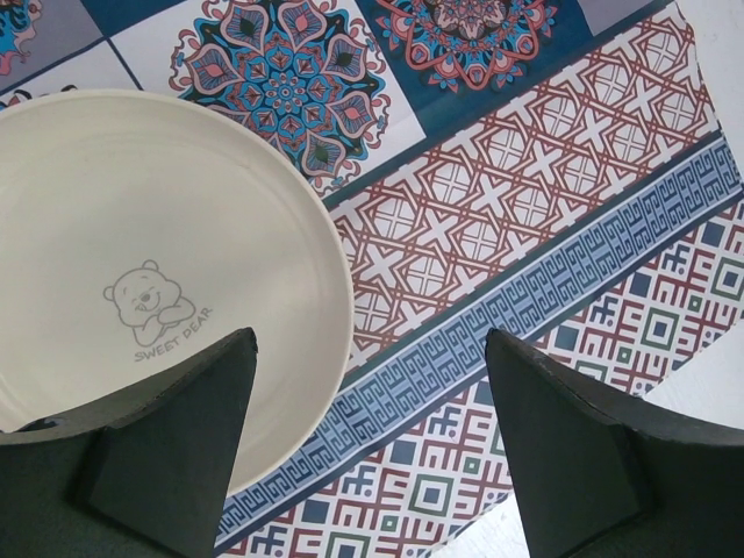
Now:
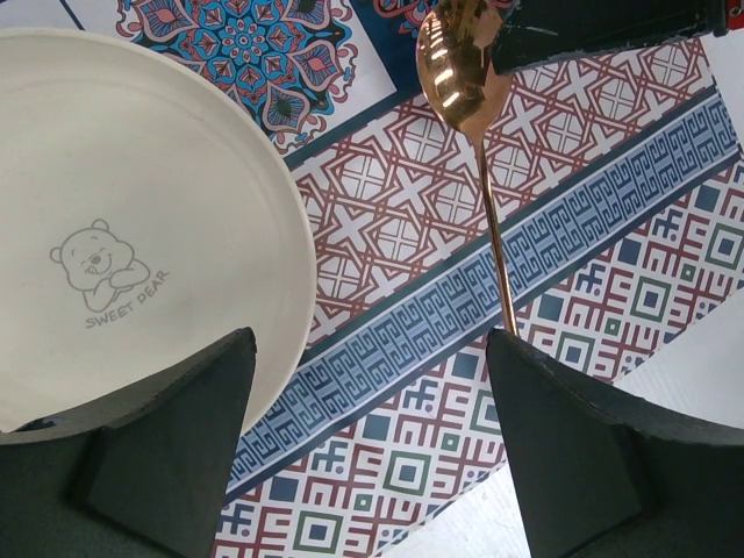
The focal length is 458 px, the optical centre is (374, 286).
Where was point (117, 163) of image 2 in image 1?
[168, 207]
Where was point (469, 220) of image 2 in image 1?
[491, 257]
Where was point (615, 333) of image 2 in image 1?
[626, 361]
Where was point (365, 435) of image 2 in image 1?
[392, 459]
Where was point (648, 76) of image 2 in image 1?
[658, 121]
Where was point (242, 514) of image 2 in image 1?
[276, 535]
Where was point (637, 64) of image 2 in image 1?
[648, 110]
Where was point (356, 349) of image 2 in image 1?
[385, 379]
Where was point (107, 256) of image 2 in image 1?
[156, 294]
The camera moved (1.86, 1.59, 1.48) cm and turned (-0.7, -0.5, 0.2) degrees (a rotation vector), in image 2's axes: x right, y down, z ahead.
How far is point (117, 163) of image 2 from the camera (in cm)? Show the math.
Match in image 1: (168, 207)
Lens distortion: small
Without the rotation = (168, 207) rotated by (0.7, 0.5, -0.2) degrees = (172, 202)
Disparity in x = 172 - 117 = 55 px
Pixels from centre = 172 - 374 = -202 px
Depth = (focal length * move right - pixels from centre * move ahead) / disparity = (458 * 1.86 - (-202) * 1.48) / 55 = (851.88 - (-298.96)) / 55 = 1150.84 / 55 = 20.9 cm
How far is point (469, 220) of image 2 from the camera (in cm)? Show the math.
Match in image 1: (491, 257)
Lens distortion: small
Without the rotation = (491, 257) rotated by (0.7, 0.5, -0.2) degrees = (495, 251)
Disparity in y = 251 - 220 = 31 px
Pixels from centre = 251 - 286 = -35 px
Depth = (focal length * move down - pixels from centre * move ahead) / disparity = (458 * 1.59 - (-35) * 1.48) / 31 = (728.22 - (-51.8)) / 31 = 780.02 / 31 = 25.2 cm
